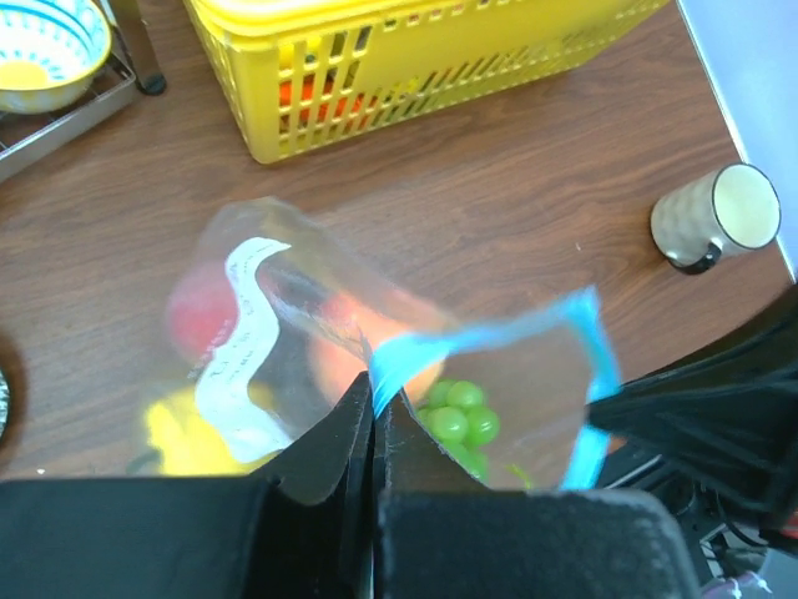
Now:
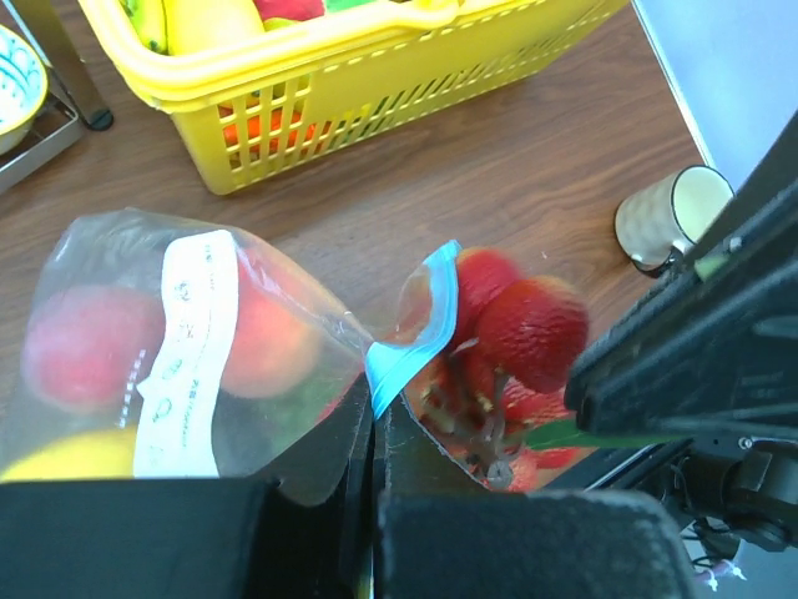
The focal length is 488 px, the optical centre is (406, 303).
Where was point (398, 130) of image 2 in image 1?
[440, 113]
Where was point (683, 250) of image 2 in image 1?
[722, 247]
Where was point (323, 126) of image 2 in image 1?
[370, 98]
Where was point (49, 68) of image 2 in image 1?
[114, 27]
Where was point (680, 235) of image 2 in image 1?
[719, 231]
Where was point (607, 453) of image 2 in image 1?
[632, 451]
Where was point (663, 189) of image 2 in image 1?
[703, 185]
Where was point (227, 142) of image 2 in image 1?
[280, 101]
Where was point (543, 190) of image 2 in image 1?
[579, 182]
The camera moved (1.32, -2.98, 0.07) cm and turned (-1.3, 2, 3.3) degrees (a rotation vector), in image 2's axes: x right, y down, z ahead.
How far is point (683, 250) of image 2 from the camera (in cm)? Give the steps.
Match in image 1: (722, 247)
Lens distortion: small
With the camera's turn undone = (722, 247) rotated by (1.3, -2, -3.3) degrees = (695, 220)
Parallax in y = 220 − 250 = -30 px
Pixels from centre = 220 − 303 = -83 px
Depth = (focal length × move down − pixels from centre × move ahead) / parallax = (488 × (-2.98) − (-83) × 0.07) / (-30) = (-1454.24 − (-5.81)) / (-30) = -1448.43 / (-30) = 48.3 cm
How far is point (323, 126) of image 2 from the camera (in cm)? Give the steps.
Match in image 1: (370, 98)
Lens distortion: small
With the camera's turn undone = (370, 98) rotated by (1.3, -2, -3.3) degrees = (340, 87)
Parallax in y = 87 − 126 = -39 px
Pixels from centre = 87 − 303 = -216 px
Depth = (focal length × move down − pixels from centre × move ahead) / parallax = (488 × (-2.98) − (-216) × 0.07) / (-39) = (-1454.24 − (-15.12)) / (-39) = -1439.12 / (-39) = 36.9 cm
